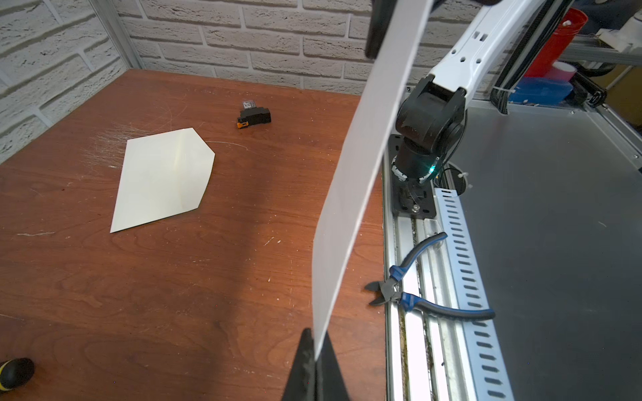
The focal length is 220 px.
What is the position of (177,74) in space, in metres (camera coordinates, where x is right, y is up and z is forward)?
(-0.383, 0.352, 0.629)

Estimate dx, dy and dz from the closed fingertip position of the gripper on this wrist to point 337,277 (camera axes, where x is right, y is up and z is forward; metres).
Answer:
(0.008, 0.031, -0.024)

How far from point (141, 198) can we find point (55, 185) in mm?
164

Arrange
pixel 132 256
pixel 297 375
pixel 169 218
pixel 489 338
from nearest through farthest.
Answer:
pixel 297 375 → pixel 489 338 → pixel 132 256 → pixel 169 218

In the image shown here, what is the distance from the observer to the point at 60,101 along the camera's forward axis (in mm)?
526

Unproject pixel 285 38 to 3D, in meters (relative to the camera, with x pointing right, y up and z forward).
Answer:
(-0.076, 0.406, 0.575)

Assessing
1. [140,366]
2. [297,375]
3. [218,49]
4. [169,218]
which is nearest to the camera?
[297,375]

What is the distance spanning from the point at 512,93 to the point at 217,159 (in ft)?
2.34

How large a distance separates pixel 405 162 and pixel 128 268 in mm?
450

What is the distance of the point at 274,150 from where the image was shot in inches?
18.26

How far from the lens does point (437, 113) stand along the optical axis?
0.30 metres

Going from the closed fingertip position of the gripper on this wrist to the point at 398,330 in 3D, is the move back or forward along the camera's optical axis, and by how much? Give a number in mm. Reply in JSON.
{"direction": "forward", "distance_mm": 188}

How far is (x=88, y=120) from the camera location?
501 mm

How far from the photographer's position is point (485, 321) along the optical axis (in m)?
0.29

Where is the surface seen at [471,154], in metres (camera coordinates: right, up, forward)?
(0.328, 0.107, 0.473)

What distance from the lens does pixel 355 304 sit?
0.978ft

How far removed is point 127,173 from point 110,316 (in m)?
0.25

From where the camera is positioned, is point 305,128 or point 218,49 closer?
point 305,128

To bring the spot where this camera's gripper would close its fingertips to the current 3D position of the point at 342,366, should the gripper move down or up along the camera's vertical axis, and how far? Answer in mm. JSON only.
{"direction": "down", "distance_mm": 118}

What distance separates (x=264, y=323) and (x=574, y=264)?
46.0 centimetres

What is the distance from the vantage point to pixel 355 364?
26.1cm

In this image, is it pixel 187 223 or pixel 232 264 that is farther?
pixel 187 223

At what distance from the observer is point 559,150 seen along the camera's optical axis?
1.600ft

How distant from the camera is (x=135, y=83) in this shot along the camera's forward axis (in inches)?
23.46

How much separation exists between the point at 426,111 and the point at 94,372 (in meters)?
0.50

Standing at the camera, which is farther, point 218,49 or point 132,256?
point 218,49

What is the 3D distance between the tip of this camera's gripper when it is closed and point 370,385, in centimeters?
21.5
